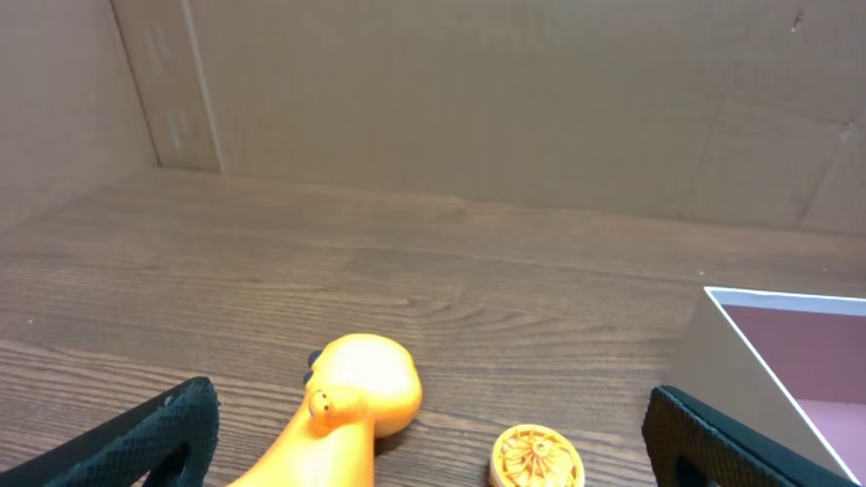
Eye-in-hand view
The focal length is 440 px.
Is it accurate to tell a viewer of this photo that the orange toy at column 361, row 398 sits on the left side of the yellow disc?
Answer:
Yes.
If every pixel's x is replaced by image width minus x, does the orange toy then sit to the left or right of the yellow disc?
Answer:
Right.
